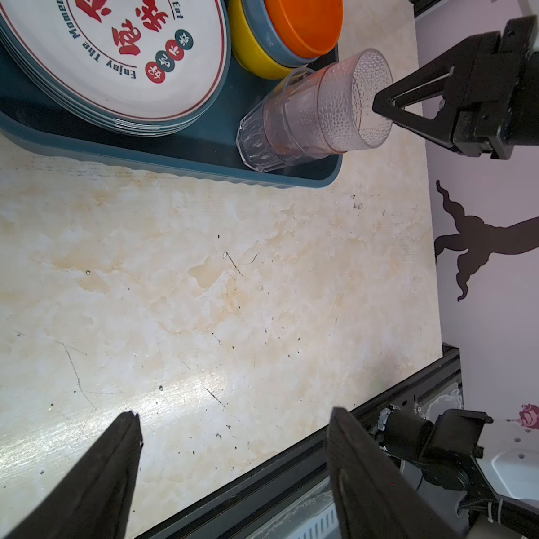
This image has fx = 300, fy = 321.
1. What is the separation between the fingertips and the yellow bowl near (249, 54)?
338mm
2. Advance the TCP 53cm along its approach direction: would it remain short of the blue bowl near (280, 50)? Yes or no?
no
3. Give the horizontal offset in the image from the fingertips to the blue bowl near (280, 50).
54mm right
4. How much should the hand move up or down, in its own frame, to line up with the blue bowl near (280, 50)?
124mm up
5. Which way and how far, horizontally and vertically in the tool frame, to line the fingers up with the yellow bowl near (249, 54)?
25mm right / 123mm up
